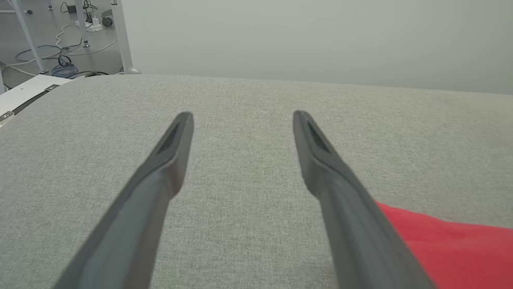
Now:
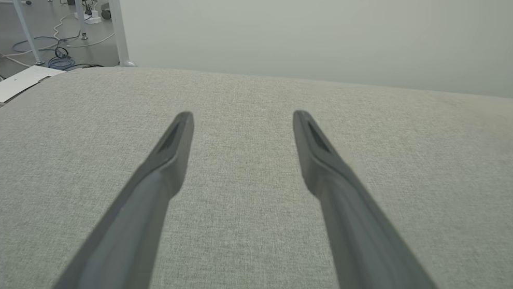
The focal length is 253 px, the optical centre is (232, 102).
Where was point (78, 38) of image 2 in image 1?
[80, 46]
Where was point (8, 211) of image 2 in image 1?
[31, 212]
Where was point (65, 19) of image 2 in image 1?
[67, 27]
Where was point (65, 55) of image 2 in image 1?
[68, 63]
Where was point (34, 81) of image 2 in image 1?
[41, 89]
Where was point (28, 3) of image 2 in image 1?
[29, 12]
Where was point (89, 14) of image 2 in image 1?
[90, 22]
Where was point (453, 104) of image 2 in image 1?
[447, 102]
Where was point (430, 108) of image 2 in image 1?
[424, 106]
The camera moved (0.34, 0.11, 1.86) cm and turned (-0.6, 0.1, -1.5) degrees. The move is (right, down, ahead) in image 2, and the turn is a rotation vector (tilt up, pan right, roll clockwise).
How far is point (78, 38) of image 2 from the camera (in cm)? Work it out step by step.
Match in image 1: (80, 46)
Lens distortion: small
With the camera's turn undone = (80, 46) rotated by (0.6, -0.1, 1.5) degrees = (81, 39)
Disparity in x = 81 - 78 = 3 px, too small to triangulate
Depth ≈ 151.0 cm
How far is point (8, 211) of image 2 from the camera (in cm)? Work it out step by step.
Match in image 1: (31, 212)
Lens distortion: too large to triangulate
Depth ≈ 20.9 cm
